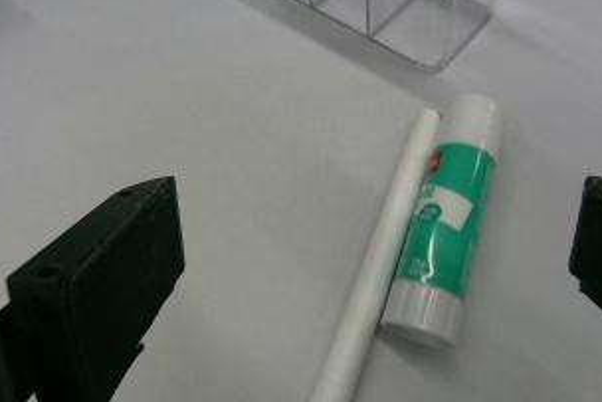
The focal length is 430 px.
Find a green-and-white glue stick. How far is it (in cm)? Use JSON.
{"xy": [424, 303], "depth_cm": 13.7}
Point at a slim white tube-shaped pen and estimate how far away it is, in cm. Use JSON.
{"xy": [361, 315], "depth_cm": 15.4}
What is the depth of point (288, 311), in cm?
16.2
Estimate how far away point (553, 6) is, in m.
0.233
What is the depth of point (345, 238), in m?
0.176
